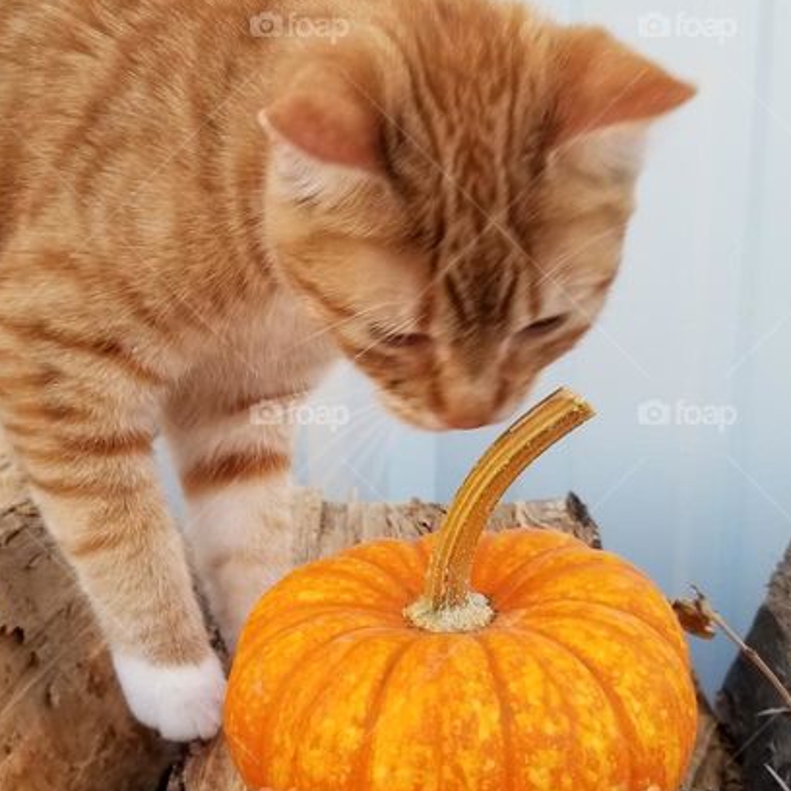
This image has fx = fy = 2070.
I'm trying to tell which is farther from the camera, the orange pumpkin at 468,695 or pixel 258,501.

Pixel 258,501.

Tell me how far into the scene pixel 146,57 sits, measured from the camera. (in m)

About 0.489 meters.

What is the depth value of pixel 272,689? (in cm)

About 45.6 centimeters.

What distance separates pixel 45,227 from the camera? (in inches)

About 19.4 inches.

